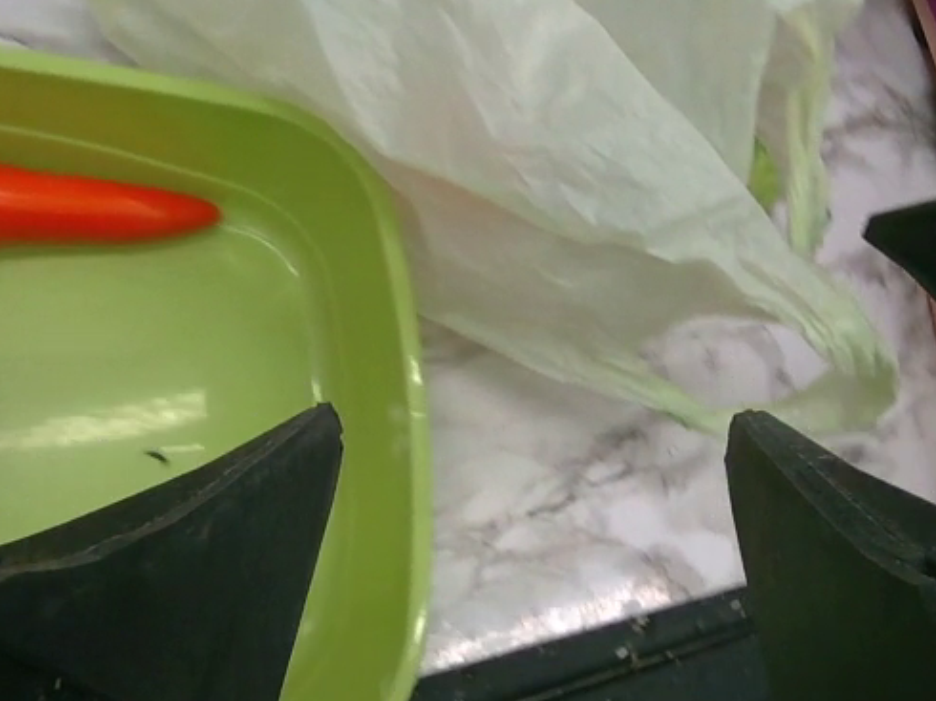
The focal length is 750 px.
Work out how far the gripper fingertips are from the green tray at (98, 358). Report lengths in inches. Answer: About 10.6 inches from the green tray.
